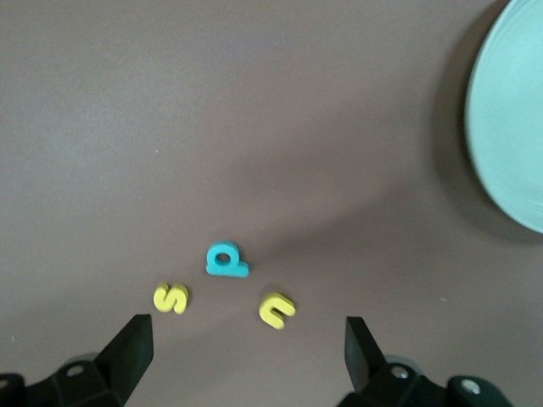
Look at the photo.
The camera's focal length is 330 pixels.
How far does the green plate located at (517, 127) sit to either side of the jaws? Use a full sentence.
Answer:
To line the gripper up with the green plate located at (517, 127), it needs to move 192 millimetres to the right.
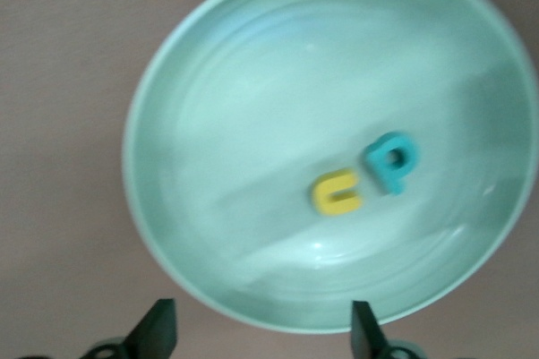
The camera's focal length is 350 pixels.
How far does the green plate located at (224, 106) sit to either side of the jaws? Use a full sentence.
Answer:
To line the gripper up with the green plate located at (224, 106), it needs to move 21 millimetres to the left.
